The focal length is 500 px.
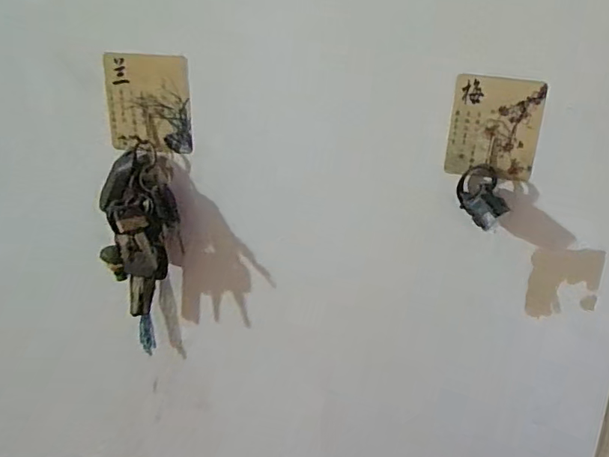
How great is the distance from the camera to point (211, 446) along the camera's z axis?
569 millimetres

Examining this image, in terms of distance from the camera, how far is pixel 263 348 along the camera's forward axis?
0.531 m

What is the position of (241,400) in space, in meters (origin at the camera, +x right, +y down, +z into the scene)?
(-0.063, 0.177, 0.549)

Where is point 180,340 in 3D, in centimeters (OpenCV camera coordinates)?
(-12.2, 11.0, 53.0)

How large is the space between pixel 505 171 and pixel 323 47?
203 millimetres

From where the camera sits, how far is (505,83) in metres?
0.389

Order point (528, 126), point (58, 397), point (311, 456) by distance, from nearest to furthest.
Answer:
point (528, 126) < point (311, 456) < point (58, 397)

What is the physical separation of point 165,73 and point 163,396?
331mm

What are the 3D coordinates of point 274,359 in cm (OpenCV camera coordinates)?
(-2.9, 13.4, 53.8)

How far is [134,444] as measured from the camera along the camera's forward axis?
58.3cm

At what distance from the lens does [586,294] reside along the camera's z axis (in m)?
0.439

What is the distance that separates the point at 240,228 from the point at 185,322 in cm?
11.6

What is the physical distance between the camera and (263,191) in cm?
48.4

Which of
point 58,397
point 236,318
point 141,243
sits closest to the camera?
point 141,243

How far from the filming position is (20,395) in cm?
76.6

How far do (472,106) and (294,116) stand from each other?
16.8cm

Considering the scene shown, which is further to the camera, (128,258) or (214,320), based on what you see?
(214,320)

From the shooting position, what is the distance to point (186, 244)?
477 mm

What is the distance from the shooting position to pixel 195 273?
1.617 ft

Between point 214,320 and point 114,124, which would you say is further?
point 214,320

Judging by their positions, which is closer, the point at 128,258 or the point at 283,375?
the point at 128,258

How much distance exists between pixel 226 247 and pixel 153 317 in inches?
4.09

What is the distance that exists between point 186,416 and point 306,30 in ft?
1.353
